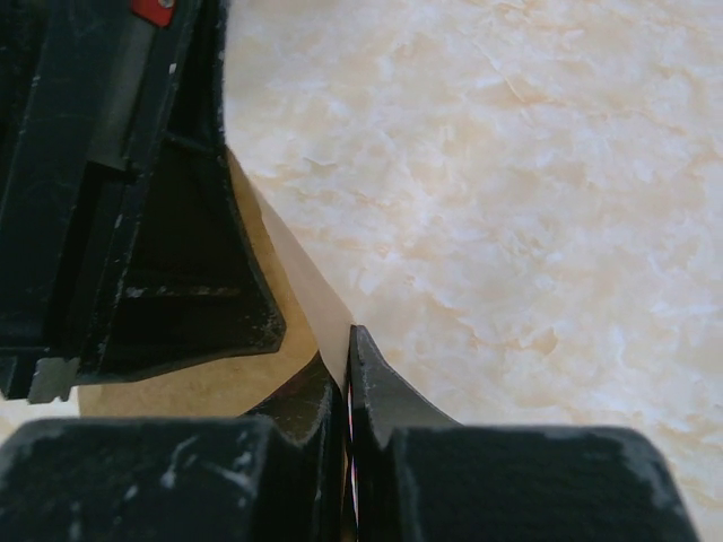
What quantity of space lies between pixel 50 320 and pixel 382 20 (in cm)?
39.0

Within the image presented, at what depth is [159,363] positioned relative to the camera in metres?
0.126

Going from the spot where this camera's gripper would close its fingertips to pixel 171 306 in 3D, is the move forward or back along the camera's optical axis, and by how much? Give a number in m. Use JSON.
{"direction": "back", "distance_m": 0.024}

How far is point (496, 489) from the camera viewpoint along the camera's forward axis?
0.031 meters

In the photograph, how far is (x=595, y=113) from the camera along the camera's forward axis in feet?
1.207

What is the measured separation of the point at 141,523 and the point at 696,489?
0.378 meters

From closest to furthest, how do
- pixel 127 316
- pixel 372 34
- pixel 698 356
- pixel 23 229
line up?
pixel 23 229
pixel 127 316
pixel 698 356
pixel 372 34

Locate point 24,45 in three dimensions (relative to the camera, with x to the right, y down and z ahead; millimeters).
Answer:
(-57, -38, 74)

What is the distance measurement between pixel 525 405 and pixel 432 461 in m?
0.304

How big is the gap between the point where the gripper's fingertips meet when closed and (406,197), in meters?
0.215

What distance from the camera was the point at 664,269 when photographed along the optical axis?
333 millimetres

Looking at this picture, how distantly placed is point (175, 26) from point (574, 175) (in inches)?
13.33

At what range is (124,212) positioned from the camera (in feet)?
0.299

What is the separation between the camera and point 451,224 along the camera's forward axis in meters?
0.340

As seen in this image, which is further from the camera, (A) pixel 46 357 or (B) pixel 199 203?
(B) pixel 199 203

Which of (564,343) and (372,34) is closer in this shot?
(564,343)

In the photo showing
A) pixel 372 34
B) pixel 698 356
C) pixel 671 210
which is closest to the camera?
pixel 698 356

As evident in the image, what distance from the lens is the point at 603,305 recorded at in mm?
325

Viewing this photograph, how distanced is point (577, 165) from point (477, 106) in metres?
0.095

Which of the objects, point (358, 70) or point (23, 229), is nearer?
point (23, 229)

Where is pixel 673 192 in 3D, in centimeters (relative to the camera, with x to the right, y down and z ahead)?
(25.0, -6.6, 35.0)

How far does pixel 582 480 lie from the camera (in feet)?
0.103

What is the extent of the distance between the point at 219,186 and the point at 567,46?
0.387 meters

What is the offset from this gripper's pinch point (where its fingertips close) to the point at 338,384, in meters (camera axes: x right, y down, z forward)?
(-0.001, 0.003, -0.054)

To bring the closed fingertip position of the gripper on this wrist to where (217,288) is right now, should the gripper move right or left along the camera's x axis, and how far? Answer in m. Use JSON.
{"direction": "left", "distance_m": 0.040}

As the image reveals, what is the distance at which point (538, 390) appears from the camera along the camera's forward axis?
30.8 cm

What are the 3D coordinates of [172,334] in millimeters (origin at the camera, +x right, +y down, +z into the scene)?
(-55, 17, 128)
